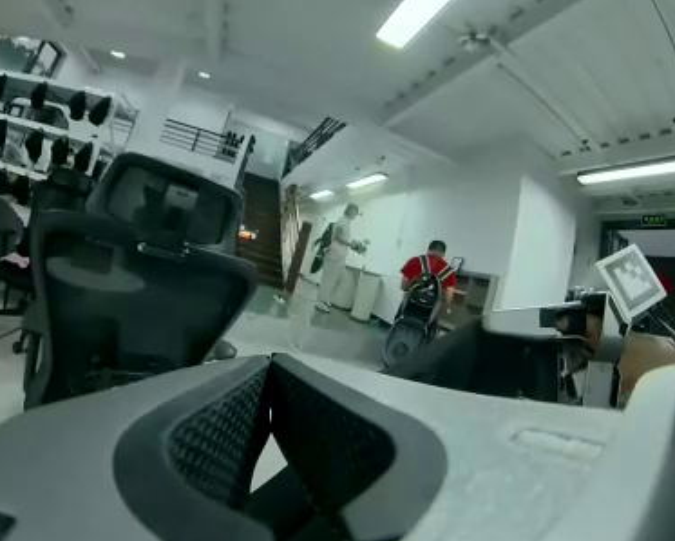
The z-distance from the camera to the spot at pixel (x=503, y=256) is 9.3 ft.
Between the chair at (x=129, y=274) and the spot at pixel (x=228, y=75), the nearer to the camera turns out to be the chair at (x=129, y=274).
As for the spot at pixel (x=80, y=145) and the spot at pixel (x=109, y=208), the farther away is the spot at pixel (x=80, y=145).
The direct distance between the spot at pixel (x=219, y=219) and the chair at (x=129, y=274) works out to 0.8 ft.
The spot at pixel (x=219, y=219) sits 1.8 ft from the camera.
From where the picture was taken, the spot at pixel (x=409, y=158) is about 13.8 ft away.
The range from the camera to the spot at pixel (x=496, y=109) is 7.9 ft.
